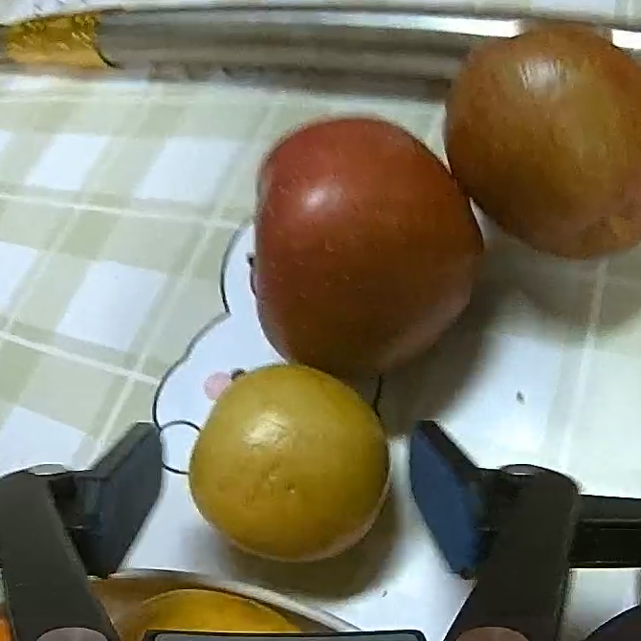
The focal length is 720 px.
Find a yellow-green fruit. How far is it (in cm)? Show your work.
Pixel: (287, 466)
Endpoints: (207, 422), (379, 508)
Size in pixels = √((379 - 207)² + (508 - 422)²) = 192 px
Real size ≈ 4.3 cm
Distance from the camera = focal length × real size / size in pixels = 720 × 4.3 / 192 = 16.1 cm
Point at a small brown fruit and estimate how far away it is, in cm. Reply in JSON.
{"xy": [558, 128], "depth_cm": 15.7}
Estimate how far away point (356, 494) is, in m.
0.148
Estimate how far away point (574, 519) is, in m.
0.082
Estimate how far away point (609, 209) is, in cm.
16.0
